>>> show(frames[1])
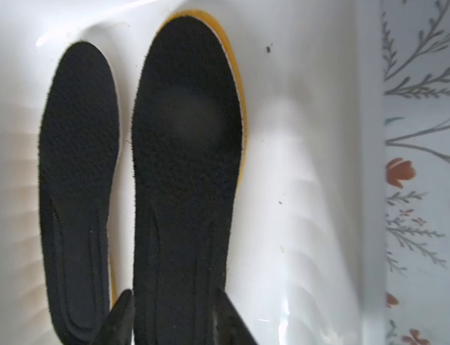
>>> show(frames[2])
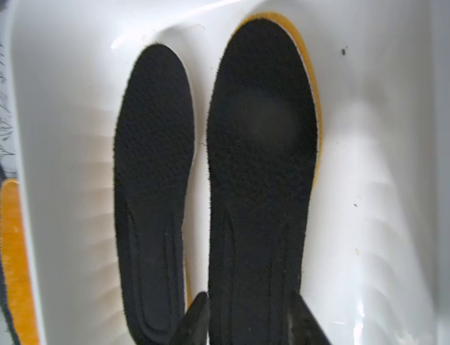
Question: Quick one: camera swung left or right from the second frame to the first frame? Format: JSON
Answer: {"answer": "right"}

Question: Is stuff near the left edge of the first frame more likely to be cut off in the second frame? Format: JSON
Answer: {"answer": "no"}

